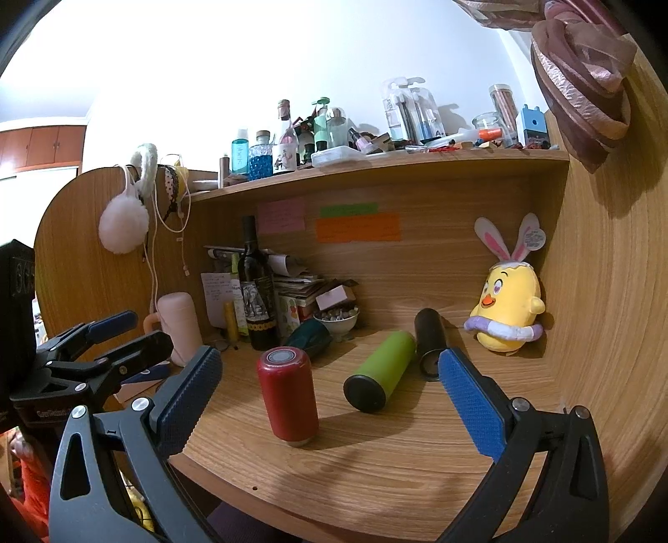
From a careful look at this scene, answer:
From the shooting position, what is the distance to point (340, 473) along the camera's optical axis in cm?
23.3

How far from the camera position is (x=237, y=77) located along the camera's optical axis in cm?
67.1

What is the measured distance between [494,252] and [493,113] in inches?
11.82

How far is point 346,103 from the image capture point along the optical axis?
567 millimetres

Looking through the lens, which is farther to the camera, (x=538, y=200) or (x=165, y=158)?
(x=165, y=158)

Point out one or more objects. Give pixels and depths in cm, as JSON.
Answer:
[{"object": "black cup", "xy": [430, 336], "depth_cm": 42.9}, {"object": "green cup", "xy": [380, 376], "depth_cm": 33.4}]

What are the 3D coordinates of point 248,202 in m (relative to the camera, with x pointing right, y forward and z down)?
(-0.227, 0.690, -0.215)

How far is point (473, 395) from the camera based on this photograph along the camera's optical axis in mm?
77

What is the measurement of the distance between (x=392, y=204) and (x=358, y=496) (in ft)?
1.838

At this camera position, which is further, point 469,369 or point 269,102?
point 269,102

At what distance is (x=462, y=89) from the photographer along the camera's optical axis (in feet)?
1.442

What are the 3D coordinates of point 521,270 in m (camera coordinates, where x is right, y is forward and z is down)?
(0.362, 0.382, -0.013)

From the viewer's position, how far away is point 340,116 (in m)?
0.458

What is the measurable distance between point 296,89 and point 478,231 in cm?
63.3

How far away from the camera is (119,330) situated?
181mm

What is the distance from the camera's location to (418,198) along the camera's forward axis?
1.785ft

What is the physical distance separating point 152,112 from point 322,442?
154.3cm

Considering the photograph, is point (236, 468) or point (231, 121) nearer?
point (236, 468)
